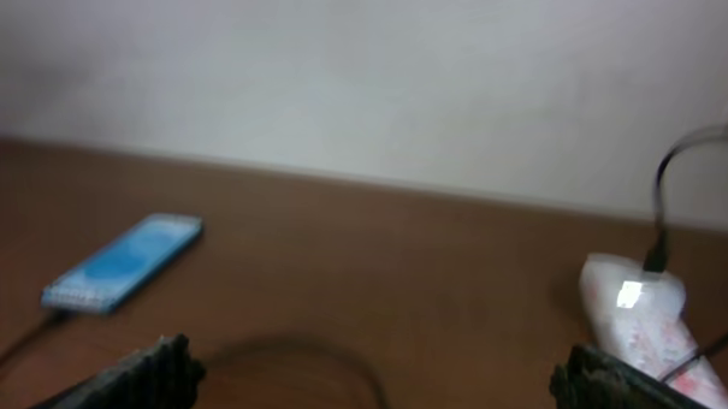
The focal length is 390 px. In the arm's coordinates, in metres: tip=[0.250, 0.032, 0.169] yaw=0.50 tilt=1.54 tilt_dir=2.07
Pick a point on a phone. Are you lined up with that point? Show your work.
Phone: pixel (89, 290)
Where the gripper would land if it went straight down: below the picture
Error right in the picture ~ -0.269 m
Error up in the picture ~ 0.220 m
Picture right, in the arm's axes = (cos(yaw), sin(yaw)) = (cos(0.50), sin(0.50)) = (0.878, 0.479)
Picture up, in the arm's axes = (-sin(yaw), cos(yaw)) = (-0.479, 0.878)
Move = error right * picture right + error up * picture up = -0.269 * (0.878, 0.479) + 0.220 * (-0.479, 0.878) = (-0.342, 0.064) m
Target = tip + move = (0.250, 0.032) + (-0.342, 0.064) = (-0.092, 0.096) m
Length of the move = sqrt((-0.342)**2 + 0.064**2) = 0.348 m
Lined up (within 0.02 m)? 0.348 >= 0.02, so no
